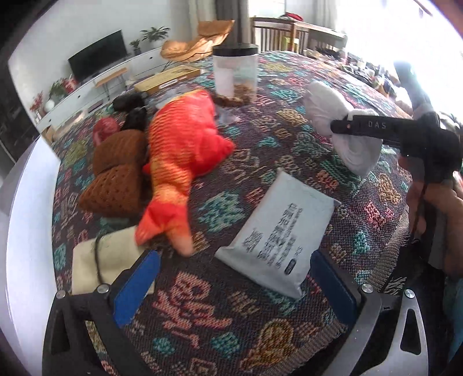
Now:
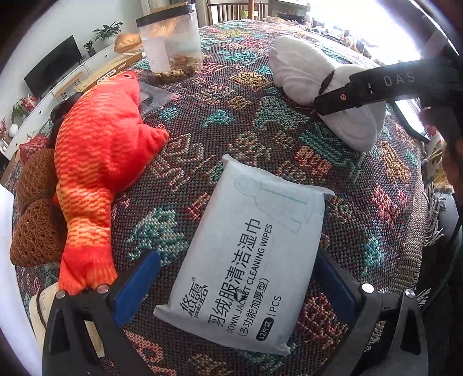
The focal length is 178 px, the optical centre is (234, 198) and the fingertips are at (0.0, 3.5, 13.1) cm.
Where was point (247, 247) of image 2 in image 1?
[288, 217]
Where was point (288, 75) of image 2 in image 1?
[316, 113]
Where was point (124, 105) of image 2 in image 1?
[208, 118]
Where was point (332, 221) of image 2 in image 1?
[335, 217]
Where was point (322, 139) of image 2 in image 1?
[336, 167]
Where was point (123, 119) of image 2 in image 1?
[207, 128]
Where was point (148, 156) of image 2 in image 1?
[221, 157]
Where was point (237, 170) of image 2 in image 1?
[285, 177]
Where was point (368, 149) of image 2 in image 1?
[366, 176]
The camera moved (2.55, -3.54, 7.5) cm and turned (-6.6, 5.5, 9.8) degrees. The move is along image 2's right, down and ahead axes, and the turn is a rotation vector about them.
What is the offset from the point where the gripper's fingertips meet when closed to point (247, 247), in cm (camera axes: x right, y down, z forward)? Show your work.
Same point in image 1: (288, 217)
Lens distortion: small
With the camera's turn undone = (288, 217) rotated by (6.6, -5.5, -9.8) degrees = (270, 189)
Shift in y = 189 − 247 = -58 px
Pixels from centre = 189 − 198 = -9 px
Depth = (focal length × move down − pixels from centre × move ahead) / shift = (178 × (-3.54) − (-9) × 7.5) / (-58) = (-630.12 − (-67.5)) / (-58) = -562.62 / (-58) = 9.7 cm
Right of the camera = (x − centre x) × depth / focal length = (247 − 234) × 9.7 / 178 = 0.7 cm
Down from the camera = (y − centre y) × depth / focal length = (247 − 198) × 9.7 / 178 = 2.7 cm
Offset = (right, down, depth) − fingertips = (0.7, 2.7, 9.7) − (0.0, 3.5, 13.1) = (0.7, -0.8, -3.4) cm
Between the fingers? maybe
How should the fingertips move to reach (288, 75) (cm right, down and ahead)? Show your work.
Same point in image 1: (316, 113)
Lens distortion: too large to triangulate
Depth ≈ 14.9 cm
Right of the camera ≈ 5.7 cm
Down from the camera ≈ -12.9 cm
Offset = (right, down, depth) − fingertips = (5.7, -12.9, 14.9) − (0.0, 3.5, 13.1) = (5.7, -16.4, 1.8) cm
Between the fingers? no
